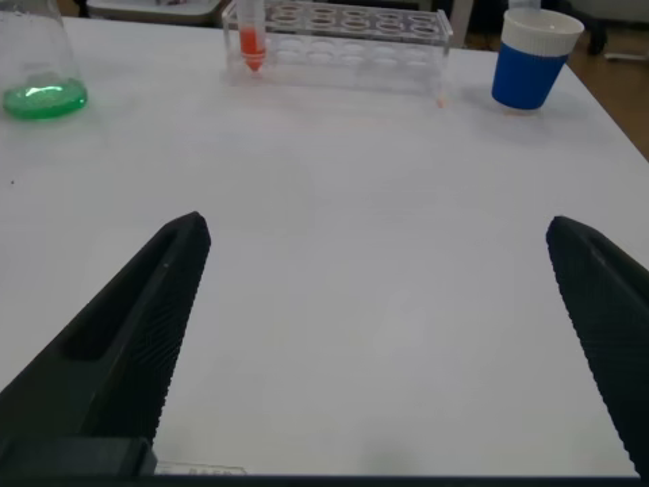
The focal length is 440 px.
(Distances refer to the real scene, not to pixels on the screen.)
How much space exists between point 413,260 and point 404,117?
0.209 metres

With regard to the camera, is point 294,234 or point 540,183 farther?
point 540,183

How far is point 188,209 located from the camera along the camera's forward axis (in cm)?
34.2

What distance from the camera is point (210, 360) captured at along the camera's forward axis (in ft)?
0.824

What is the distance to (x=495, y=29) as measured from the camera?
2.899 meters

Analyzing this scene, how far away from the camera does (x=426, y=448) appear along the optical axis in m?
0.218

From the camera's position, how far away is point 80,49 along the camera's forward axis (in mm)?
548

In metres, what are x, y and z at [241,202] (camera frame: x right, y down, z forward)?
(-0.065, -0.033, 0.352)

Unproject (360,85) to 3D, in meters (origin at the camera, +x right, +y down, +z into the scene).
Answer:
(0.042, -0.182, 0.508)

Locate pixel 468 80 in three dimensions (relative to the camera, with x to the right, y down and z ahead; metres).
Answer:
(0.178, -0.201, 0.535)

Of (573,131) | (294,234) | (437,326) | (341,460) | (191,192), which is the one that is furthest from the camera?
(573,131)

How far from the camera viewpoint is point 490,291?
0.966ft

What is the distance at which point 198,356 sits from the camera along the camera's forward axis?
0.252m

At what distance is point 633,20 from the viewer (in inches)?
122.29

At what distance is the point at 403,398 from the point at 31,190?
32.2 cm

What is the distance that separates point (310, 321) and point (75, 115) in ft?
1.097

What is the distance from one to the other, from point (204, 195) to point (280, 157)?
8.0 cm

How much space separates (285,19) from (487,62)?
10.70 inches

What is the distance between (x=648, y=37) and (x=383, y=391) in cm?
388.3

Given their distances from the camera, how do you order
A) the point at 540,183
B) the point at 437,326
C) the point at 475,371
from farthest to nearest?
the point at 540,183 → the point at 437,326 → the point at 475,371

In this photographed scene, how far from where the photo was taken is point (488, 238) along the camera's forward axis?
13.04 inches

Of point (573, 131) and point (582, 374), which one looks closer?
point (582, 374)
